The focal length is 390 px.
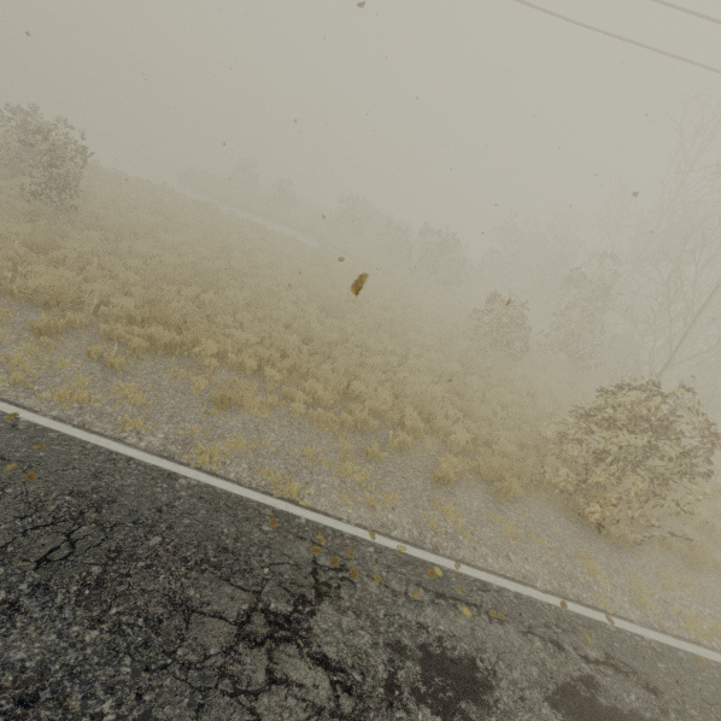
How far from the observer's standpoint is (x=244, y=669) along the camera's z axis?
153 inches

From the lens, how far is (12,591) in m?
3.83

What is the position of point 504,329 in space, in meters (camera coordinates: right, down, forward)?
(5.75, -1.24, 15.35)

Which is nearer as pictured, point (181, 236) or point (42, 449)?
point (42, 449)

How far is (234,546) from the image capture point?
5.03m

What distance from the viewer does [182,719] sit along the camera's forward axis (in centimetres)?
344

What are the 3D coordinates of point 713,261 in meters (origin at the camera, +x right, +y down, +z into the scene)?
(15.30, -4.33, 16.64)

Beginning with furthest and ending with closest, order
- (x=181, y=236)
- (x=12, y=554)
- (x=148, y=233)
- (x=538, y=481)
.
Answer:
(x=181, y=236) → (x=148, y=233) → (x=538, y=481) → (x=12, y=554)

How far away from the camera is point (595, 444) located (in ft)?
37.9

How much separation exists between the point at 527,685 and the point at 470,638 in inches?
29.5

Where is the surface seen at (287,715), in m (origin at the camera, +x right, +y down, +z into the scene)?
(-0.69, 3.34, 3.70)

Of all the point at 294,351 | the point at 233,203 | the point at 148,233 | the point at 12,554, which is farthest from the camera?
the point at 233,203

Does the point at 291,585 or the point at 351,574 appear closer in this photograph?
the point at 291,585

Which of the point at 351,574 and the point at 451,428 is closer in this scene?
the point at 351,574

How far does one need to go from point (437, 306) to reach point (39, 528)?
17311mm

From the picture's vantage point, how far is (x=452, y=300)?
2190 cm

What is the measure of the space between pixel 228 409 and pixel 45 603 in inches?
160

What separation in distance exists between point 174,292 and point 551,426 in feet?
35.0

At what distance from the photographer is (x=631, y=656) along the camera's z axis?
18.3ft

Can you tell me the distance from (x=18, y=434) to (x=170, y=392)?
2418mm

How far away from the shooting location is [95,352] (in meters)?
7.68

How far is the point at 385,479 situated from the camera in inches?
292
